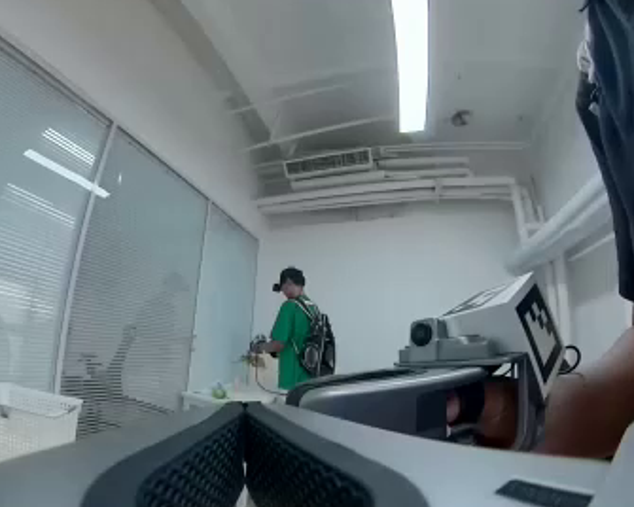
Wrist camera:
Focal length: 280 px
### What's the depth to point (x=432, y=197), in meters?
2.950 m

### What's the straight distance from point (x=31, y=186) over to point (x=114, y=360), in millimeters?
1016 mm

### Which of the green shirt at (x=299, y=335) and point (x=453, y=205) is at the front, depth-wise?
the green shirt at (x=299, y=335)

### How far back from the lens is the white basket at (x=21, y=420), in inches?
17.6 in

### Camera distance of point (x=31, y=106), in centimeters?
81.4 cm

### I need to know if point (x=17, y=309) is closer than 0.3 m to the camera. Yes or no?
no

